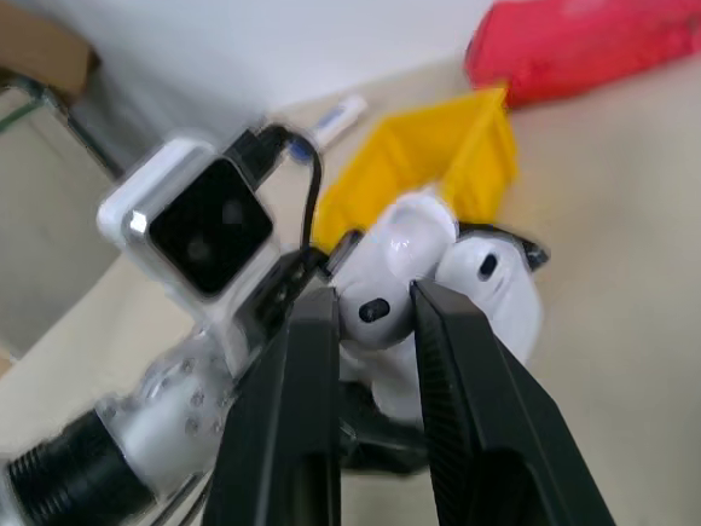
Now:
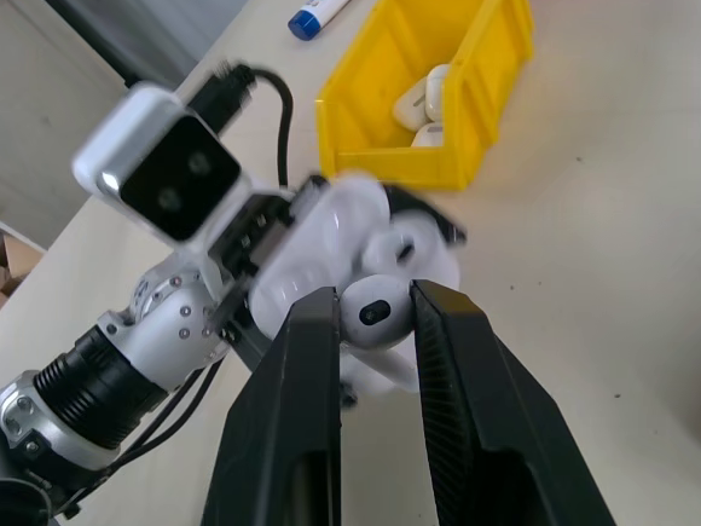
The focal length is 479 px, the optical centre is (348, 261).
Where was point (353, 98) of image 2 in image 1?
[350, 208]
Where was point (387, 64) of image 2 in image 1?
[382, 180]
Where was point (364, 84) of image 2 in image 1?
[361, 195]
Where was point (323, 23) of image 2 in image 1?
[321, 149]
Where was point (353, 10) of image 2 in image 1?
[349, 139]
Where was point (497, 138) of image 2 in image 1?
hidden
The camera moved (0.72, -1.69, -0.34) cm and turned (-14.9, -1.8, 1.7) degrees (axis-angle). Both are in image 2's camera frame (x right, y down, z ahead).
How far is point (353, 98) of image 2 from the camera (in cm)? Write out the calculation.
In image 1: (350, 208)
Lens distortion: small
Without the rotation = (350, 208) rotated by (14.9, 1.8, -1.7) degrees = (362, 75)
Shift in y = 75 - 98 = -23 px
Pixels from centre = 75 - 261 = -186 px
Depth = (focal length · move down - pixels from centre · move ahead) / shift = (479 · (-1.69) - (-186) · (-0.34)) / (-23) = (-809.51 - 63.24) / (-23) = -872.75 / (-23) = 37.9 cm
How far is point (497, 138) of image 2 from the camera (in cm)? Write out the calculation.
In image 1: hidden, so can't triangulate
Depth ≈ 36.0 cm
